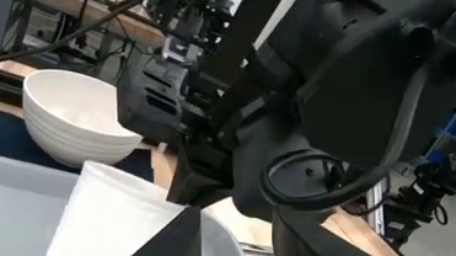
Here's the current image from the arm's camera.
How far do the fingertips need to slide left or right to match up with the bowl at pixel (70, 101)? [mm] Digits only. Positive means right. -177
